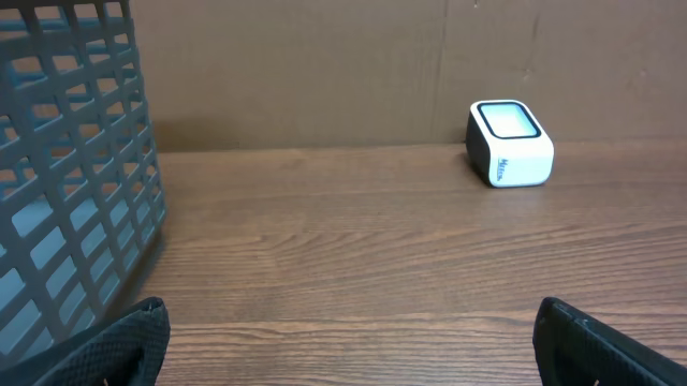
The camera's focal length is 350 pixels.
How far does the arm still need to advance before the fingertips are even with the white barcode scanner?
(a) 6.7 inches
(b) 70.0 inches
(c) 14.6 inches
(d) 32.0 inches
(c)
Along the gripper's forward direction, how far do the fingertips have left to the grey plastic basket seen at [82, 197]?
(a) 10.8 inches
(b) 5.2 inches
(b)
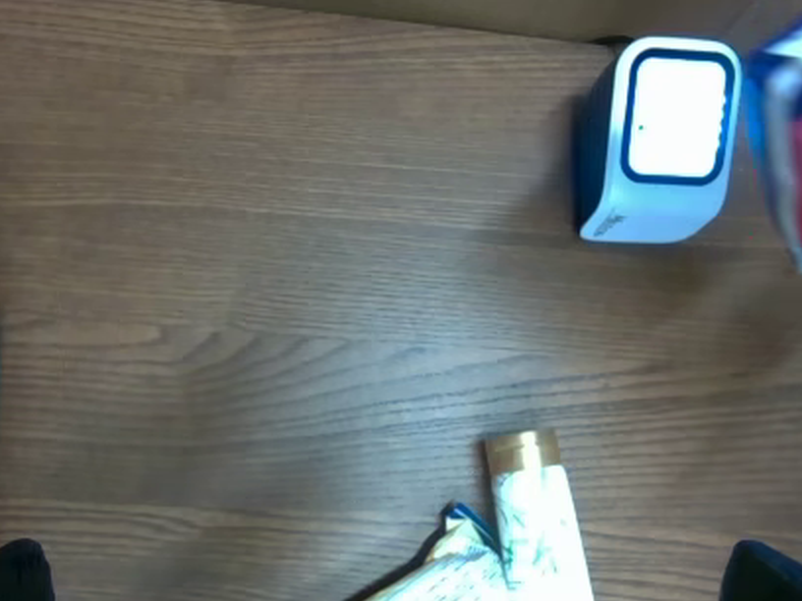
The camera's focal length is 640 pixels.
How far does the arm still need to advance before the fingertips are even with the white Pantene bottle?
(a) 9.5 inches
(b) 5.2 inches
(a)
